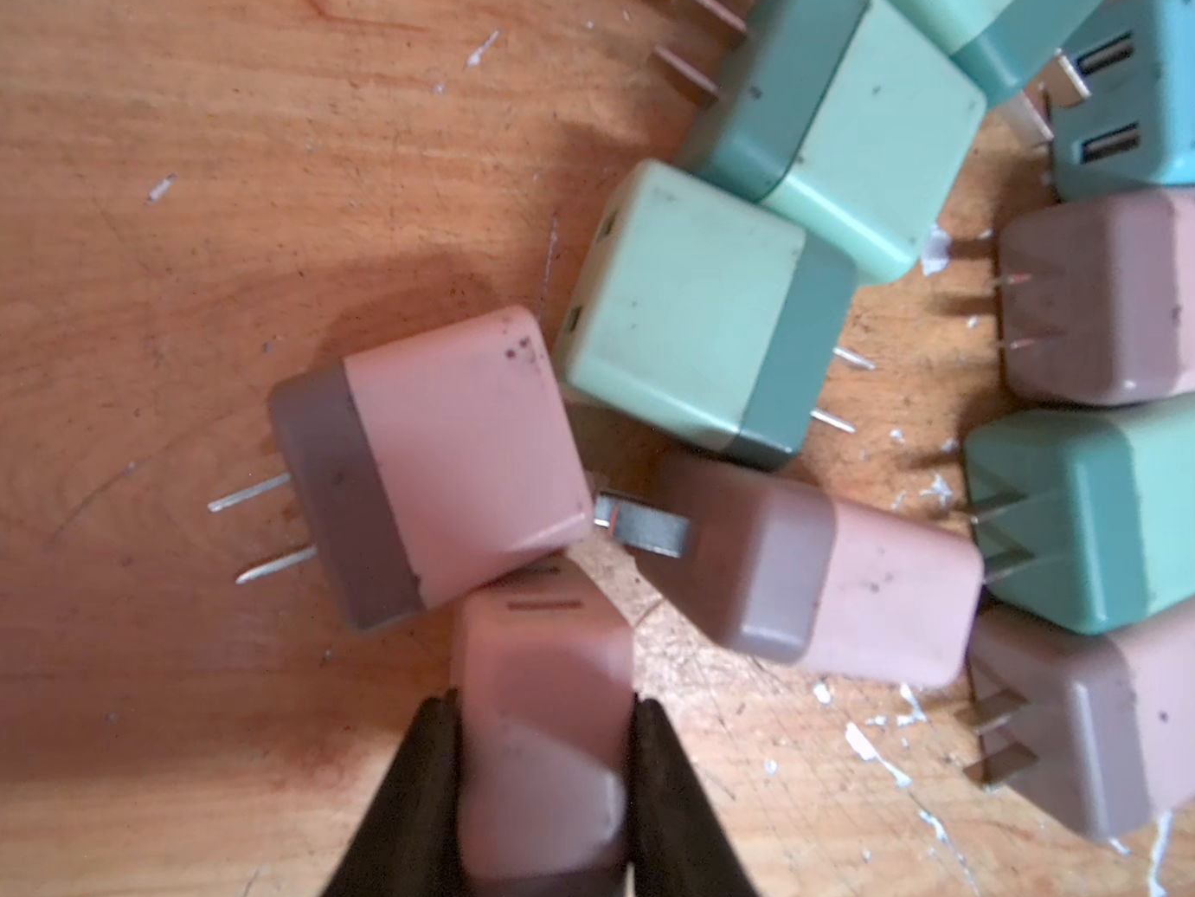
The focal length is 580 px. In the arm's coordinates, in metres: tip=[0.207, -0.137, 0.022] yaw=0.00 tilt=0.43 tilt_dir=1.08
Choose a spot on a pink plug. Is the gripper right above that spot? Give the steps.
Pink plug: at (540, 667)
Where the gripper would land: (535, 726)
Error right in the image ≈ -0.003 m
Error up in the image ≈ 0.020 m
Image right, in the arm's axes = (cos(yaw), sin(yaw)) = (cos(0.00), sin(0.00)) = (1.000, 0.000)
Image up, in the arm's axes = (-sin(yaw), cos(yaw)) = (0.000, 1.000)
Move = error right · image right + error up · image up = -0.003 · (1.000, 0.000) + 0.020 · (0.000, 1.000) = (-0.003, 0.020) m
New position = tip + move = (0.207, -0.137) + (-0.003, 0.020) = (0.204, -0.117) m
Length of the move = √((-0.003)² + 0.020²) = 0.02022 m
Lined up (within 0.02 m)? 0.02022 ≥ 0.02, so no
